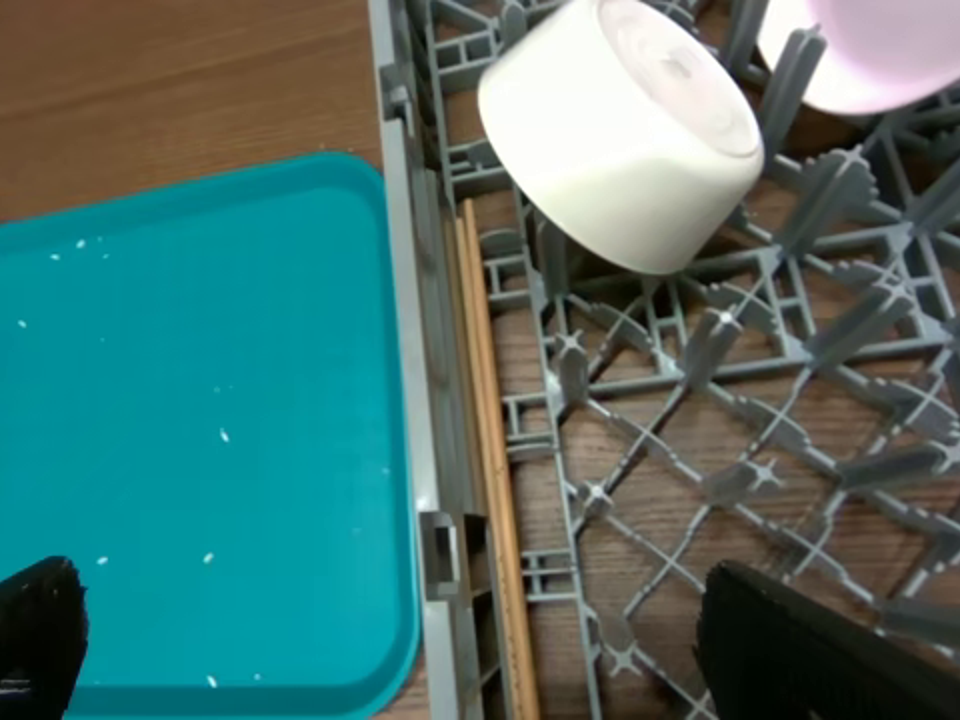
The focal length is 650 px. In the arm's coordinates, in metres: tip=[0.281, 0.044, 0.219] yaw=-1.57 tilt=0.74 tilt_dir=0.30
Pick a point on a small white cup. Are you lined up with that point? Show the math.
Small white cup: at (617, 113)
Spot straight below the gripper: (509, 557)
Error right in the picture ≈ 0.050 m
Error up in the picture ≈ 0.147 m
Picture right, in the arm's axes = (cos(yaw), sin(yaw)) = (cos(-1.57), sin(-1.57)) = (0.001, -1.000)
Picture up, in the arm's axes = (-sin(yaw), cos(yaw)) = (1.000, 0.001)
Move = error right · picture right + error up · picture up = 0.050 · (0.001, -1.000) + 0.147 · (1.000, 0.001) = (0.147, -0.050) m
Goal = tip + move = (0.281, 0.044) + (0.147, -0.050) = (0.428, -0.006) m
Distance to move = √(0.147² + (-0.050)²) = 0.155 m
Lined up (within 0.02 m)? 0.155 ≥ 0.02, so no
